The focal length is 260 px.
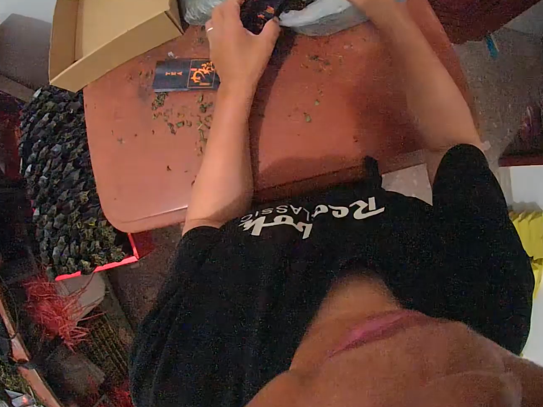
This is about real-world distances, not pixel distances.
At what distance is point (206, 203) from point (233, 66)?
0.184 m

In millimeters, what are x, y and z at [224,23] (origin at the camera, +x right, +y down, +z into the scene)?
(-58, -226, 263)

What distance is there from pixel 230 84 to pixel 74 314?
3.760 feet

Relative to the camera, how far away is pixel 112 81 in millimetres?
387

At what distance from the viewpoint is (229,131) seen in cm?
32.0

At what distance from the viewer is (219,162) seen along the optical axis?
1.091ft

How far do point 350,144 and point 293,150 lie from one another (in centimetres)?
9.1

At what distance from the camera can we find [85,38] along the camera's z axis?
1.194ft

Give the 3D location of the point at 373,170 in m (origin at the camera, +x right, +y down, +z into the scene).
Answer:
(0.162, -0.051, 0.386)

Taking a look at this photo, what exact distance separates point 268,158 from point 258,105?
0.086 m

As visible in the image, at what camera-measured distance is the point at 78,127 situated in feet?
1.518

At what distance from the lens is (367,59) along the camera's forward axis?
0.363 m

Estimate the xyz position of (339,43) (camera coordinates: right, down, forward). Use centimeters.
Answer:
(11.8, -26.7, 36.2)

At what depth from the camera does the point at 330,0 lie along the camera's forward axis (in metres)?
0.295

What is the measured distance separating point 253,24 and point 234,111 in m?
0.134

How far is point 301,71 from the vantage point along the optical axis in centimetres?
37.0

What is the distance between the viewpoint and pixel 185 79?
0.364m
